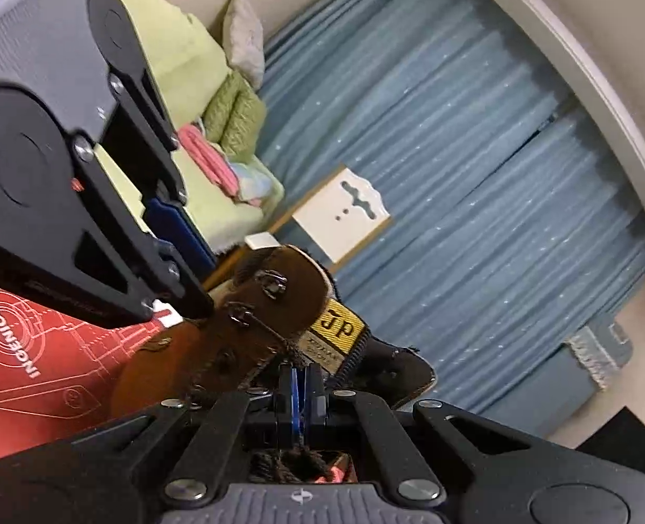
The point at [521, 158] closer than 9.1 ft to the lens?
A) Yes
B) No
A)
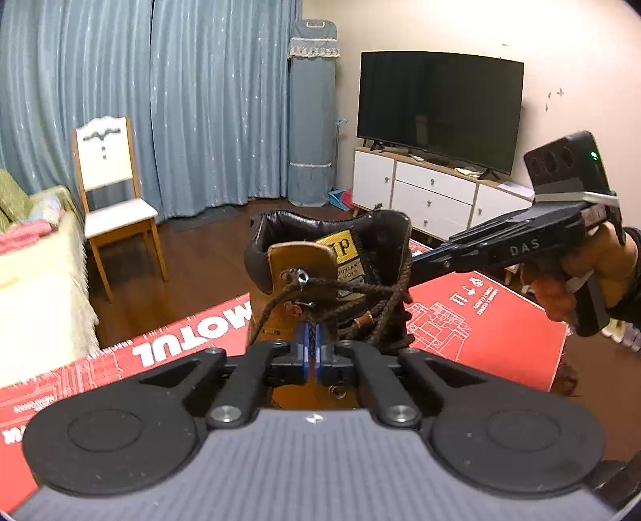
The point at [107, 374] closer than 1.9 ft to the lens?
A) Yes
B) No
A)
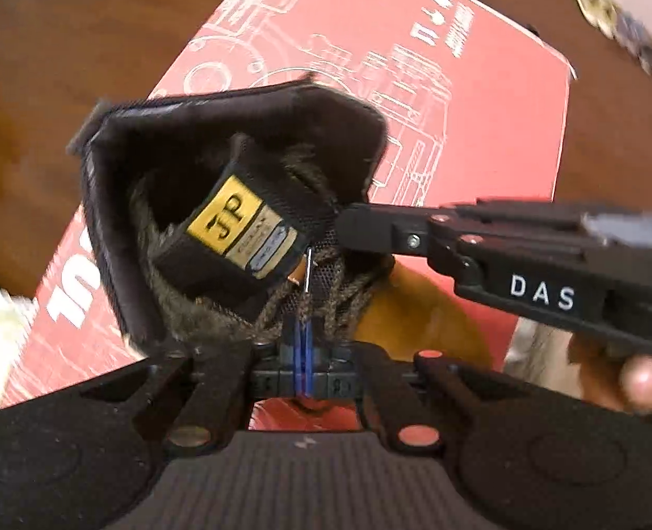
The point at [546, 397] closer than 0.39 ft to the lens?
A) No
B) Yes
B)
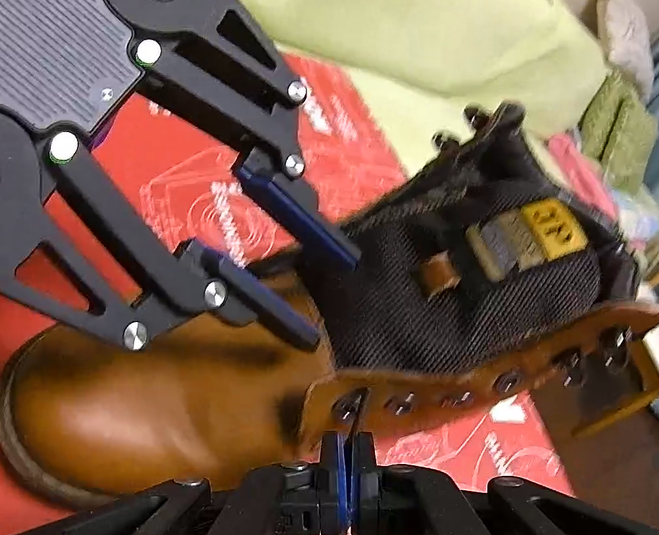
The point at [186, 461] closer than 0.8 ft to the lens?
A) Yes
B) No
A)
